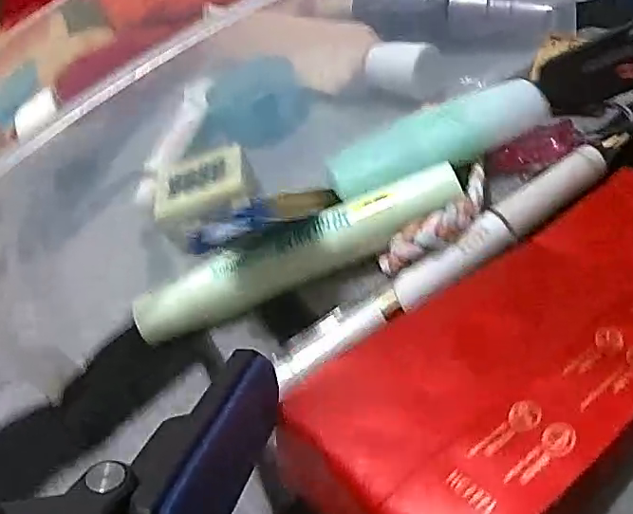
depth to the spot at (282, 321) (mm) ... 171
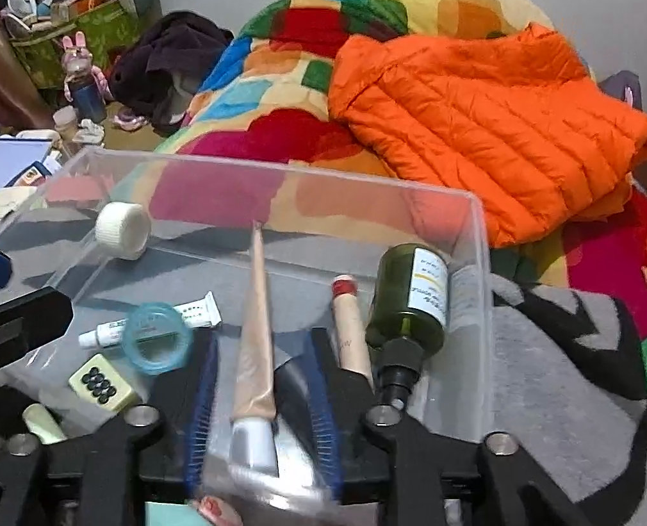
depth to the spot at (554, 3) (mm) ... 1163
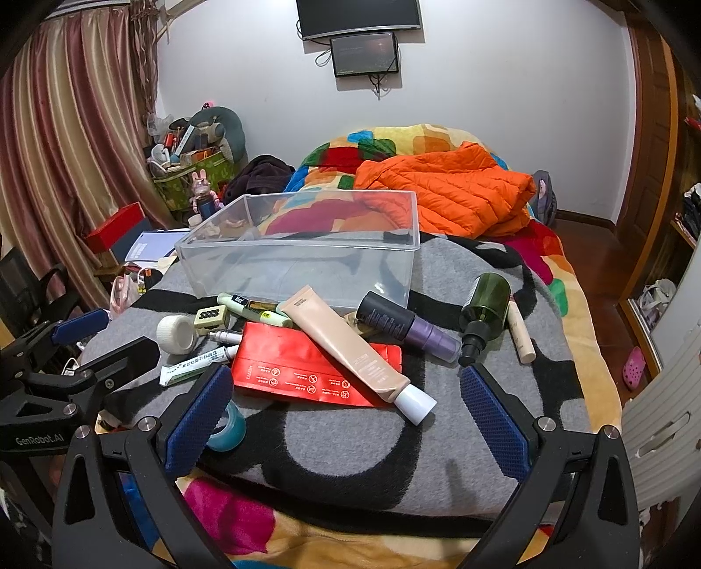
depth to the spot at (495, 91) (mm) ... 1168
